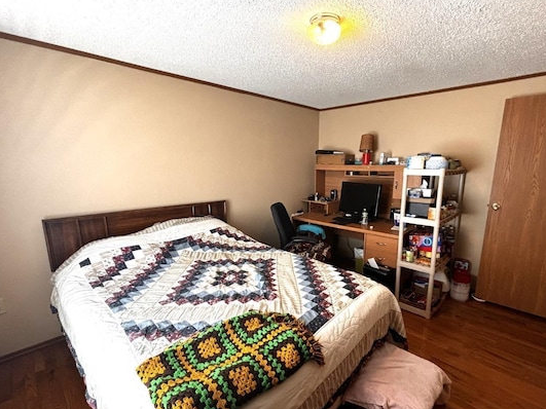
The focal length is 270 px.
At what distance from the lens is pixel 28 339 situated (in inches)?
82.2

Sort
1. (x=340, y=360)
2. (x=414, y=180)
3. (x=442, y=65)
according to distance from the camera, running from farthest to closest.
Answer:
(x=414, y=180) > (x=442, y=65) > (x=340, y=360)

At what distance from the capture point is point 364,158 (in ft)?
10.7

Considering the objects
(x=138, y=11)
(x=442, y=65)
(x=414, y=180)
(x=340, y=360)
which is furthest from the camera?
(x=414, y=180)

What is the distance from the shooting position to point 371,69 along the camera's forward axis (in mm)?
2236

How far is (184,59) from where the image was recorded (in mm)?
2150

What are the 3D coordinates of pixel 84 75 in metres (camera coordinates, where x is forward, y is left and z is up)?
(2.12, 1.35, 0.93)

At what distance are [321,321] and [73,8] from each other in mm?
2027

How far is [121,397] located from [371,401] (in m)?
1.07

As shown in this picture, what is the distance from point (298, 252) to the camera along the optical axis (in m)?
2.77

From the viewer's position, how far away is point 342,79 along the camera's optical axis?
2.52 metres

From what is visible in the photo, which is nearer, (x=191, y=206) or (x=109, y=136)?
(x=109, y=136)

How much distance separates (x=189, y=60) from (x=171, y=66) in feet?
0.80

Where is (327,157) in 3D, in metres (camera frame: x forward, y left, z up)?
(3.59, -0.75, 0.62)

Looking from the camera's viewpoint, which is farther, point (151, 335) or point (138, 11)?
point (138, 11)

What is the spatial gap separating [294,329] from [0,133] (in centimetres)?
220

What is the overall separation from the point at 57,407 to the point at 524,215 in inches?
146

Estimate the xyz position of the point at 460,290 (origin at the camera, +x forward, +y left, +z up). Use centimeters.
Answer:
(256, -193, -88)

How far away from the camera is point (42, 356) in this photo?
2060 millimetres

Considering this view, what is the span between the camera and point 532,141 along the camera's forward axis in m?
2.13

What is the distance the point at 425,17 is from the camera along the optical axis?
1434mm

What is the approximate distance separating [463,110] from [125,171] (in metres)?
3.23

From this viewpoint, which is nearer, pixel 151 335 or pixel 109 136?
pixel 151 335
